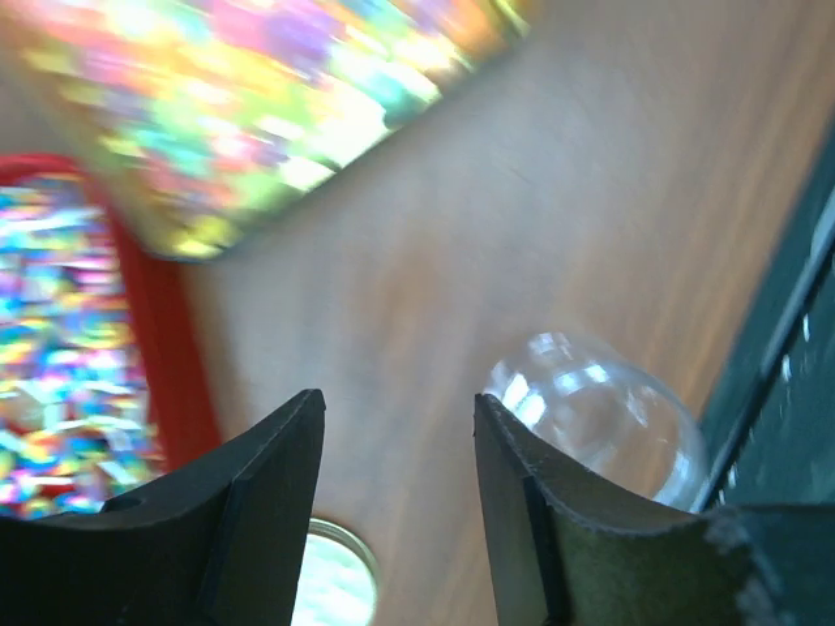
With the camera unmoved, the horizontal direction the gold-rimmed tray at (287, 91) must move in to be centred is right.
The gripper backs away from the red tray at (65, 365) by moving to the right.
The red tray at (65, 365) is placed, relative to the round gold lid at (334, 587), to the left in this shot.
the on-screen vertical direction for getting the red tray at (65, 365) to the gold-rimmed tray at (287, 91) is up
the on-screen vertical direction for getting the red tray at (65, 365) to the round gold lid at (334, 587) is down
